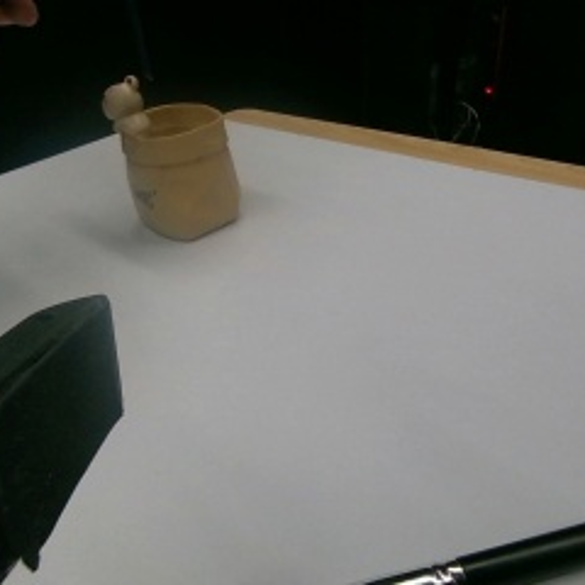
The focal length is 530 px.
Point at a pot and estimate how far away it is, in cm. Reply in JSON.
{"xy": [179, 171], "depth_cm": 34.7}
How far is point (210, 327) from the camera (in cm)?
28.9
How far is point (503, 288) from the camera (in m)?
0.297
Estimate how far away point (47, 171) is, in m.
0.522
